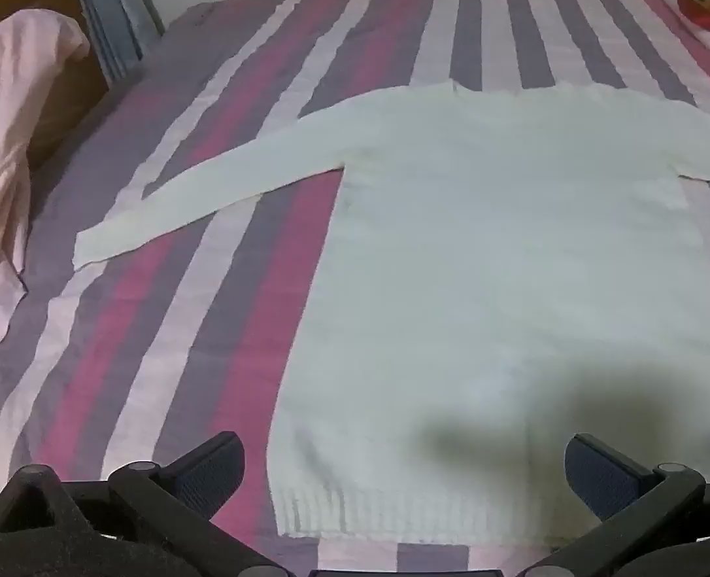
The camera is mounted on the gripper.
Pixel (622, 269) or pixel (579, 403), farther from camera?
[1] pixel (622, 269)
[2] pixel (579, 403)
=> 1
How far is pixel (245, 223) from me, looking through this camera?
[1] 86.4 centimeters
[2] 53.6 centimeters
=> 2
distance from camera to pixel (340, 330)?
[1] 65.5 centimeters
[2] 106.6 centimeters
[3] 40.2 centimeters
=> 3
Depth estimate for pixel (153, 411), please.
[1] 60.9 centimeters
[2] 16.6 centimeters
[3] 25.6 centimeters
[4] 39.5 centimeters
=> 4
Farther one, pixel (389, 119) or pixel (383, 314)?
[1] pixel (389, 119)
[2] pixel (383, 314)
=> 1
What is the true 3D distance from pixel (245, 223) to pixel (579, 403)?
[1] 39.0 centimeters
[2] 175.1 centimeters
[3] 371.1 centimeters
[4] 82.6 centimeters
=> 1
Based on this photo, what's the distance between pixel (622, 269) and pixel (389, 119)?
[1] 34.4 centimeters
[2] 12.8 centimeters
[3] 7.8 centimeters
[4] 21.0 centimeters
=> 1
